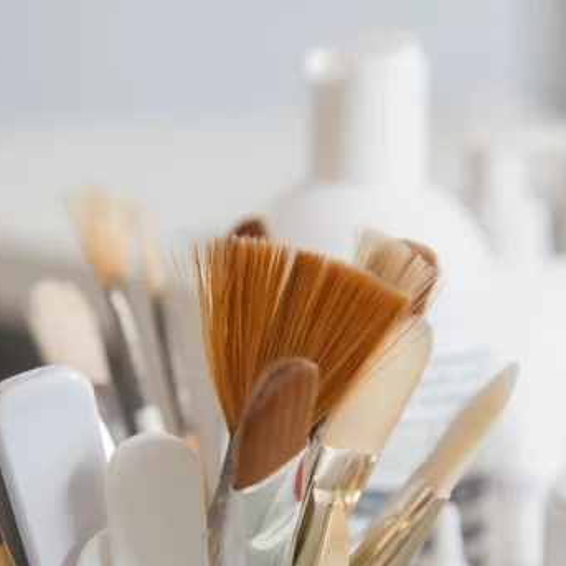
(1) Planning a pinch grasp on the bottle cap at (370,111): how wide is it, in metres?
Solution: Approx. 0.04 m
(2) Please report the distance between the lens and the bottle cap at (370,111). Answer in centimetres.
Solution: Approx. 58 cm
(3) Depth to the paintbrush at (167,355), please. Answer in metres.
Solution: Approx. 0.54 m
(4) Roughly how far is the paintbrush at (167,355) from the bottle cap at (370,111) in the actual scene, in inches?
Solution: Approx. 4 in
